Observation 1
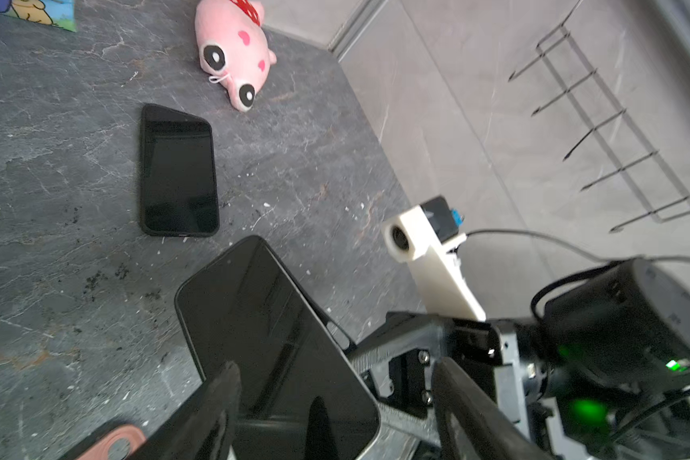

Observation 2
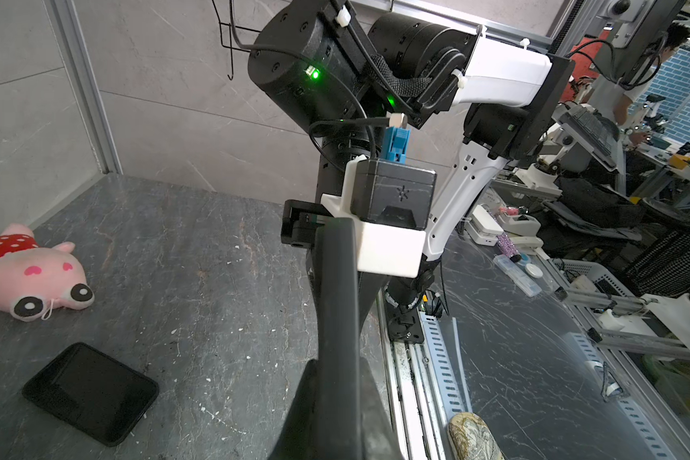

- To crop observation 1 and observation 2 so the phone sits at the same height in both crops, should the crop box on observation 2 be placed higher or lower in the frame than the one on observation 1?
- Lower
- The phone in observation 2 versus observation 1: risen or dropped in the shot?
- Dropped
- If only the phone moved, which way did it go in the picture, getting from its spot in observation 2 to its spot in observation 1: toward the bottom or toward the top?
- Toward the top
